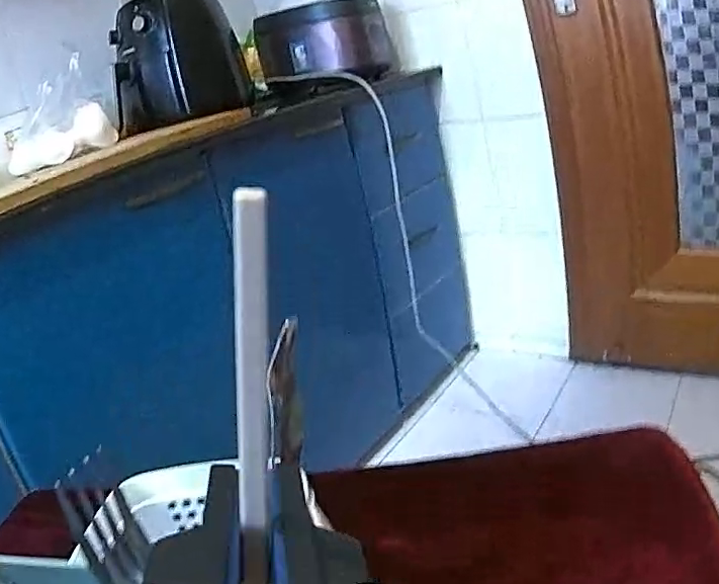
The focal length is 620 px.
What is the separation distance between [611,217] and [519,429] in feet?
1.750

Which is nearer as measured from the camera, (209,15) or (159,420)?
(159,420)

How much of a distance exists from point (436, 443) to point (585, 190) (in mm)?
679

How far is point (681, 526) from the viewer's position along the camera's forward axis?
0.337 m

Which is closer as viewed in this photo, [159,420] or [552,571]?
[552,571]

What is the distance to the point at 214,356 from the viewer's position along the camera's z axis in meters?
0.969

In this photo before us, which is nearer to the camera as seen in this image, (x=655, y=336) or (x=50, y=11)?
(x=50, y=11)

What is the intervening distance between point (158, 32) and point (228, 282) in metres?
0.514

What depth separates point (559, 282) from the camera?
1547mm

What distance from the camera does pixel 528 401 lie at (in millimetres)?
1468

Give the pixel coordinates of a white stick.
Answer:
[249, 391]

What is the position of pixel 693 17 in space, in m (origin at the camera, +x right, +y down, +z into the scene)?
(0.728, -0.573, 1.084)

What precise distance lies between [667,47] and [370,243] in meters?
0.793

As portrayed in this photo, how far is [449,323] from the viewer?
1.613 meters

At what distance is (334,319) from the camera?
3.995ft

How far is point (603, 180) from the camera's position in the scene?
4.404 ft

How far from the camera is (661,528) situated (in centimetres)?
34.0

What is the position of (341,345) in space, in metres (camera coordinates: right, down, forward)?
(-0.036, 0.107, 1.244)
